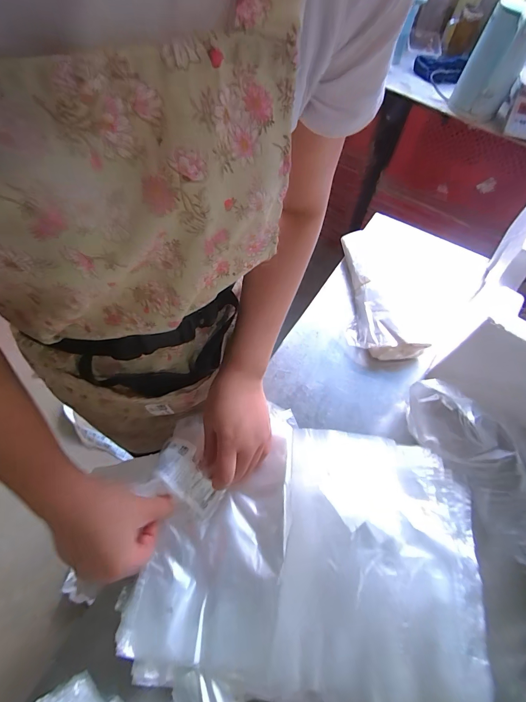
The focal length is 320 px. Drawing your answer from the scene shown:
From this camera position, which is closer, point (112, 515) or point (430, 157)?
point (112, 515)

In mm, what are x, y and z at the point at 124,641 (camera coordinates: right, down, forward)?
(-131, 272, 342)

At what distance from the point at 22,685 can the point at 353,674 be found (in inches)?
39.16

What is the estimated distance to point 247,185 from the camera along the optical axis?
0.180 meters

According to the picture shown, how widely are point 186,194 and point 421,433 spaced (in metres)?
0.386

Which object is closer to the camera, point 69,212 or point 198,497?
point 69,212

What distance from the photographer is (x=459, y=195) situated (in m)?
0.986

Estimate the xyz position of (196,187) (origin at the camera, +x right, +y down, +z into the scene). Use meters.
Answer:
(-0.033, -0.084, 0.158)

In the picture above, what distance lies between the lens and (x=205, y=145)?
14.7 centimetres

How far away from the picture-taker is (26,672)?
878 mm

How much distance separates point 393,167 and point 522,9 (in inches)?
18.30

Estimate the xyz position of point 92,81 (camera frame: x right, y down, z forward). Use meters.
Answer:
(-0.069, -0.110, 0.124)

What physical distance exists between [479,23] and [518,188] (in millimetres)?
515

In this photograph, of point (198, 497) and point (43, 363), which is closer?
point (43, 363)

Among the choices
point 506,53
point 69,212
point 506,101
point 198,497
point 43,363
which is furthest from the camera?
point 506,101

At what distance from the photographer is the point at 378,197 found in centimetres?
113.2

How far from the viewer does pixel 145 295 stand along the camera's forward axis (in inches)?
9.73

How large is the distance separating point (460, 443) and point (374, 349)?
16.4cm

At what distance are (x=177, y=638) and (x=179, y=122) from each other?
1.413ft

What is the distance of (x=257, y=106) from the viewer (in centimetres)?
15.0

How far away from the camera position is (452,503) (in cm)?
34.9

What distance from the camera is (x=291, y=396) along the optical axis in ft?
1.533

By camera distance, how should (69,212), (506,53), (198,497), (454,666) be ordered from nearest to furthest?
(69,212) < (454,666) < (198,497) < (506,53)
